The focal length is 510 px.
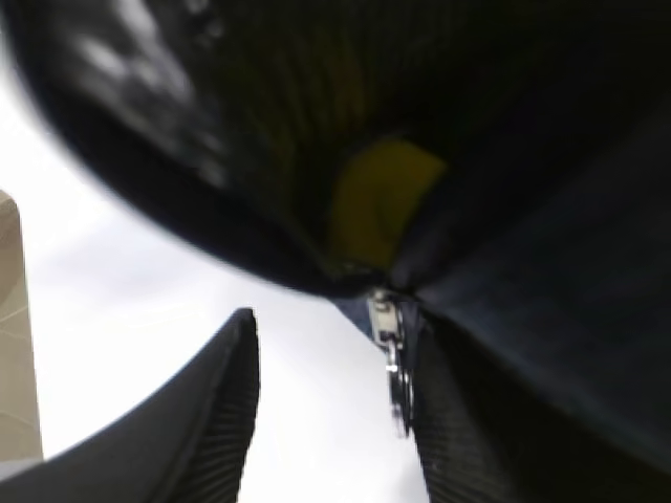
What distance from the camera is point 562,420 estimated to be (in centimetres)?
7.4

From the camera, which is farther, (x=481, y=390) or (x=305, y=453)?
(x=305, y=453)

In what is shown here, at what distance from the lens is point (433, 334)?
0.100 meters

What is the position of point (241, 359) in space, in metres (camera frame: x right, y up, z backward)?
(-0.018, -0.024, -0.098)

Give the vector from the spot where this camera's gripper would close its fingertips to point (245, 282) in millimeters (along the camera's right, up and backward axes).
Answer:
(-38, 4, -100)

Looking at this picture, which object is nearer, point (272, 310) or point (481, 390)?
point (481, 390)

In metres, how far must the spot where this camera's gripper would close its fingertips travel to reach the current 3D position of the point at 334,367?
0.076

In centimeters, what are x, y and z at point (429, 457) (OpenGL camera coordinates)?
(1.8, -4.5, -10.3)

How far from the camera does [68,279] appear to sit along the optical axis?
0.794ft

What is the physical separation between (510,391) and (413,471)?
101 mm

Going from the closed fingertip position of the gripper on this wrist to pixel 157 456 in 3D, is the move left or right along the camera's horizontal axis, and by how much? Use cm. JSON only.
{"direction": "left", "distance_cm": 2.1}

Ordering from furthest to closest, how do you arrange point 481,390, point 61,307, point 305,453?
1. point 61,307
2. point 305,453
3. point 481,390

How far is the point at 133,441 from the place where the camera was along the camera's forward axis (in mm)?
69

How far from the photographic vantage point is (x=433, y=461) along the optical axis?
100 mm

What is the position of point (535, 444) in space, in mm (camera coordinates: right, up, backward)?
(26, -28, -67)

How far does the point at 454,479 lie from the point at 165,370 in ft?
0.494

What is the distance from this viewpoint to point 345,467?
17.3cm

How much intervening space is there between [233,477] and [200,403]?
0.084ft

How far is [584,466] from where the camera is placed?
0.062 meters

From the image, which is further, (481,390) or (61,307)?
(61,307)

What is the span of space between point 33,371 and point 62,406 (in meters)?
0.024

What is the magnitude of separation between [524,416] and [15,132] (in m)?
0.334

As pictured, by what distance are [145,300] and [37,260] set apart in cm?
6.9

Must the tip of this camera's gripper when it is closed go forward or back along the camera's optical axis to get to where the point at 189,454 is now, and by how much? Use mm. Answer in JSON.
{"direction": "back", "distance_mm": 55}

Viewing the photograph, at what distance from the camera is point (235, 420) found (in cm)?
9.5

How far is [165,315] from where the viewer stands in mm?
220

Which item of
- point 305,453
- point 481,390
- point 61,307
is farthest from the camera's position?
point 61,307
